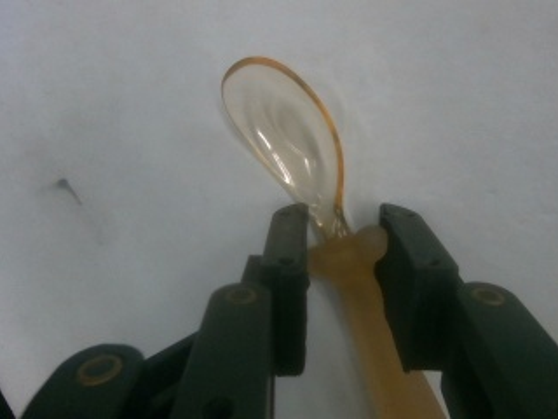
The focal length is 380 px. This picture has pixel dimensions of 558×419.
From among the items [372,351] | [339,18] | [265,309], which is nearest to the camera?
[265,309]

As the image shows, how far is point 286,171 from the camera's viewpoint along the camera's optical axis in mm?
111

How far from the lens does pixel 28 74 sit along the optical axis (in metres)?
0.115

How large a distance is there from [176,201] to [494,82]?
9.9 cm

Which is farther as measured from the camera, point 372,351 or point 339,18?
point 339,18

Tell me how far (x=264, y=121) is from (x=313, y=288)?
0.050 meters

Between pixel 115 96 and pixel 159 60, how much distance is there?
16 mm

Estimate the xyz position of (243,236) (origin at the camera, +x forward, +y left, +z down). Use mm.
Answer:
(113, 10, 8)

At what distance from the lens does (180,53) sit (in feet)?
0.365

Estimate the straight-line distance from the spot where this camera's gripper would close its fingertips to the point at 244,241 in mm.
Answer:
28

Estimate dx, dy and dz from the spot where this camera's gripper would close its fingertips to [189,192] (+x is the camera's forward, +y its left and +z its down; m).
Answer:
(0.002, 0.044, -0.012)

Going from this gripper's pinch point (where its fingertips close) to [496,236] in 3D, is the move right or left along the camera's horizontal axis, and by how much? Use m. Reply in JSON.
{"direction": "right", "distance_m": 0.046}

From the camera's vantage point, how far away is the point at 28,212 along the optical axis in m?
0.116

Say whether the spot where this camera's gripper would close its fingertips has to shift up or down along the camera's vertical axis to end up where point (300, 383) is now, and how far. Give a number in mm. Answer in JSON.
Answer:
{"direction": "down", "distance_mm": 45}

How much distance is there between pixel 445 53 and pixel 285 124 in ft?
0.168

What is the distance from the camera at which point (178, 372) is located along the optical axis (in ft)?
0.210

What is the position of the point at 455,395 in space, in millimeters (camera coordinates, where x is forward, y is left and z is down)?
(62, -30, 31)

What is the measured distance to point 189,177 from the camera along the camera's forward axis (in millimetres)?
113

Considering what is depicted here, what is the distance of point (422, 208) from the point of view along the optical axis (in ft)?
0.356

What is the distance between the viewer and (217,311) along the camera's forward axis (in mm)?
64

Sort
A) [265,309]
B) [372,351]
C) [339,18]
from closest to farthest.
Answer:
1. [265,309]
2. [372,351]
3. [339,18]

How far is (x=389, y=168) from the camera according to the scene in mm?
109

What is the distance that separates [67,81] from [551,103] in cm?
14.1

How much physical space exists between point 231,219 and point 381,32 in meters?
0.069

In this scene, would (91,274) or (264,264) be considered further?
(91,274)

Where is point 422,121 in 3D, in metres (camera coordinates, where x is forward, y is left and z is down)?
(0.107, -0.042, -0.026)
